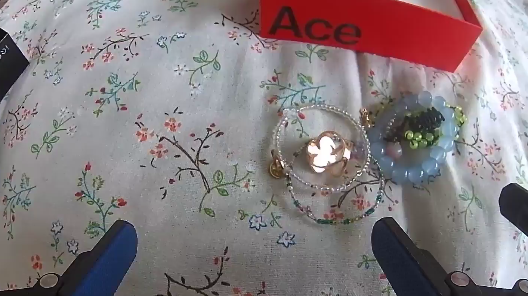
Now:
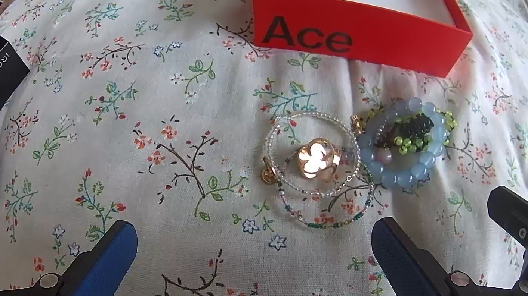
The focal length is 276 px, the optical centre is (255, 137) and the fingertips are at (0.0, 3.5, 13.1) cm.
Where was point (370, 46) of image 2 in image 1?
[379, 38]
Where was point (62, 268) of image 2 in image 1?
[62, 268]
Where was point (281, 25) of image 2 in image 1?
[288, 16]
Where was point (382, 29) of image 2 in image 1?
[392, 20]
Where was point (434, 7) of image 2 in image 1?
[442, 0]
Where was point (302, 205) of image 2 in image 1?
[311, 200]
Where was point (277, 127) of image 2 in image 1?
[285, 119]
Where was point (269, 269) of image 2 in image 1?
[277, 267]
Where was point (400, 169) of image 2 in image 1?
[411, 164]
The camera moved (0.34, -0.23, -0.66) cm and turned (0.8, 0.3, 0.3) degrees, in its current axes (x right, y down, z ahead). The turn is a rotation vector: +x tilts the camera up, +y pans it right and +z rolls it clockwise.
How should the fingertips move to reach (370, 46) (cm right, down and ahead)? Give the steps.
Same point in image 1: (379, 38)
Lens distortion: too large to triangulate
Depth ≈ 19.9 cm
Right of the camera ≈ 9.3 cm
Down from the camera ≈ -7.3 cm
From the fingertips = (right, down, depth) - fingertips = (9.3, -7.3, 19.9) - (0.0, 3.5, 13.1) = (9.3, -10.8, 6.8) cm
Would closing now pinch that exact spot? no
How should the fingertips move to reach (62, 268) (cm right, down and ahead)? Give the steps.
Same point in image 1: (62, 268)
Lens distortion: too large to triangulate
Depth ≈ 12.7 cm
Right of the camera ≈ -12.1 cm
Down from the camera ≈ 8.3 cm
From the fingertips = (right, down, depth) - fingertips = (-12.1, 8.3, 12.7) - (0.0, 3.5, 13.1) = (-12.1, 4.8, -0.4) cm
Would closing now pinch that exact spot? no
